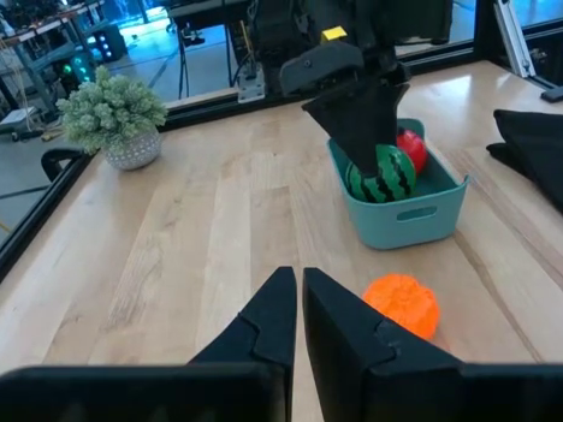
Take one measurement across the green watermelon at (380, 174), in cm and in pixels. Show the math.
Real size ≈ 4.9 cm
Edge pixels: (380, 146), (380, 202)
Size in the image = 202 − 146 = 56 px
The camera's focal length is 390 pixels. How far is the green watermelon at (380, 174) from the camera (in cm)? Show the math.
Distance from the camera = focal length × real size ÷ size in the image = 390 × 4.9 ÷ 56 = 34.1 cm
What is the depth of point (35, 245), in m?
0.503
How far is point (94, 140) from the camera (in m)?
0.558
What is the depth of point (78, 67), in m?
4.650
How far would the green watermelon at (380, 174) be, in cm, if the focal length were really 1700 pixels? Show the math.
Distance from the camera = focal length × real size ÷ size in the image = 1700 × 4.9 ÷ 56 = 148.8 cm
